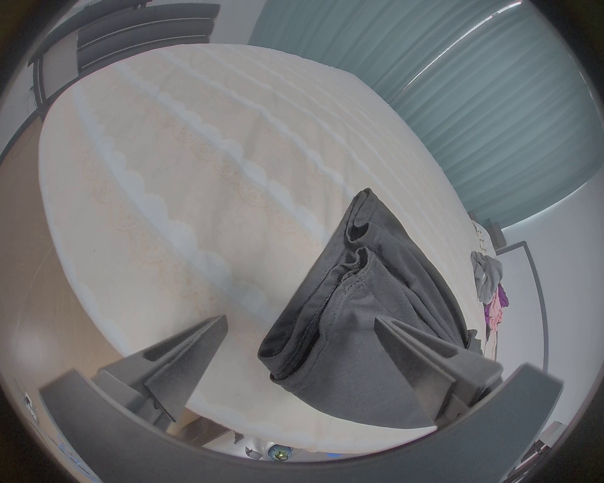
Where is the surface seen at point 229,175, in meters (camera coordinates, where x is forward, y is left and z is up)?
(0.114, 0.055, 0.051)

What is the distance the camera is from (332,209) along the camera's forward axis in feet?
0.512

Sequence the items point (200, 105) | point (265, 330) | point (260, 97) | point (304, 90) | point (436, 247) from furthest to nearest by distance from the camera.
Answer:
point (436, 247), point (304, 90), point (260, 97), point (200, 105), point (265, 330)

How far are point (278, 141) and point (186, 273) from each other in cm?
14.8

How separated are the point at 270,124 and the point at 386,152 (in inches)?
10.52

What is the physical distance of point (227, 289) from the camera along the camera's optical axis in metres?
0.091

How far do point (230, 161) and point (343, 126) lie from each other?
0.227 meters

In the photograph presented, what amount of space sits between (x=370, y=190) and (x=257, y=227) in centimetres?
14.8

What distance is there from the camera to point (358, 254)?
0.149 m

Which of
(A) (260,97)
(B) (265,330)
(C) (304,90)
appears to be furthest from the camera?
(C) (304,90)

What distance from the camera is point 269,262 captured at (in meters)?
0.109

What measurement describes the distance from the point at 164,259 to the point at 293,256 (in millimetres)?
85

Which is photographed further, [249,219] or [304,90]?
[304,90]

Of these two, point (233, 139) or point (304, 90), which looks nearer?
point (233, 139)

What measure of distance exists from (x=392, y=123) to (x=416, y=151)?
0.145 meters

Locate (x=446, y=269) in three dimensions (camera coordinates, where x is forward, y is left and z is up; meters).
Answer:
(0.269, -0.303, -0.059)

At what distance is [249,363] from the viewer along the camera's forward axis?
0.080 metres

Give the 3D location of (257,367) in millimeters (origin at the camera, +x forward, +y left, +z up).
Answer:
(81, 27, -75)

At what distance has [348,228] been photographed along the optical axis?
0.506 feet

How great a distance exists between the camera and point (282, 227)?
0.123 metres

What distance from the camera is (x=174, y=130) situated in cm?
10.1

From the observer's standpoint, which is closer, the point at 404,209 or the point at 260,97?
the point at 260,97
